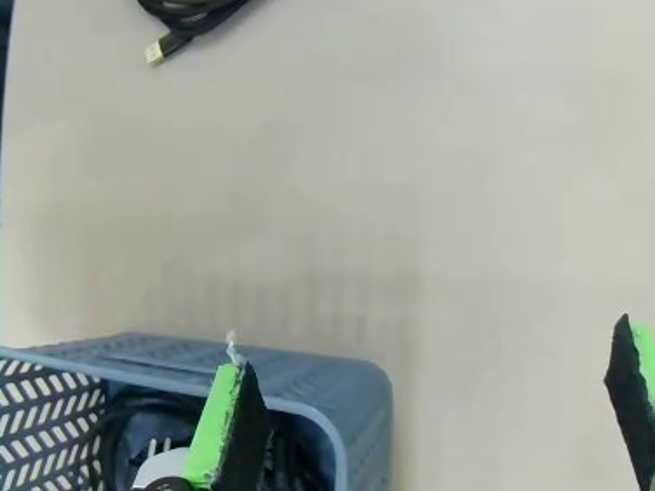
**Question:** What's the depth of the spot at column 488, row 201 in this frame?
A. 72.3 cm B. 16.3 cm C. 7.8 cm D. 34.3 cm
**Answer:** D

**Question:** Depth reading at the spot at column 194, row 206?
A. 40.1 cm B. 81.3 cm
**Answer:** A

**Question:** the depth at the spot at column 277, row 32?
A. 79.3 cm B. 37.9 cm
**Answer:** B

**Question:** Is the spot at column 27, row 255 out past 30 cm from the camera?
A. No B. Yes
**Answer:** B

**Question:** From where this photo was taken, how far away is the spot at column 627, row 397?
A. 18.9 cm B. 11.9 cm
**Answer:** B

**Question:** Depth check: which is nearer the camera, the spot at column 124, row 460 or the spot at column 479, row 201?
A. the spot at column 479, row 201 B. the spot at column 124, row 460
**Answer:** A

